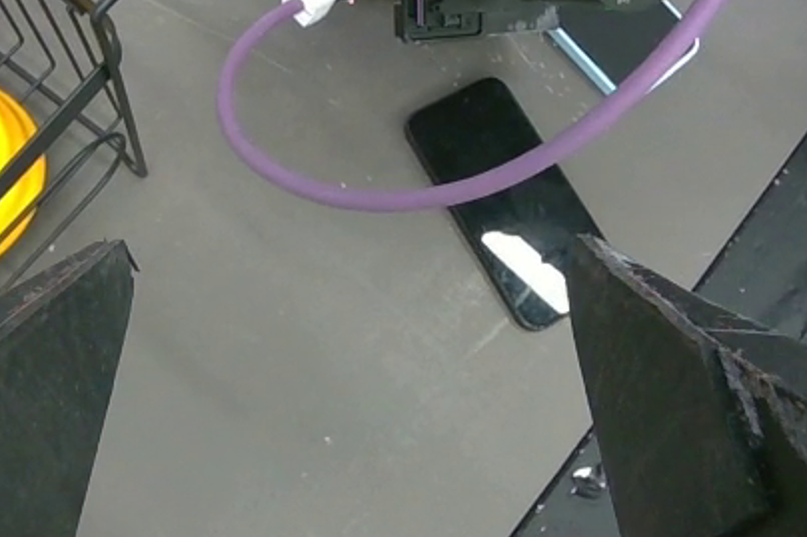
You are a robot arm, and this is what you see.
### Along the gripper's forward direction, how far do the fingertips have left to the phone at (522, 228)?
18.1 cm

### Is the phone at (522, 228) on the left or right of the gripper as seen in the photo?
right

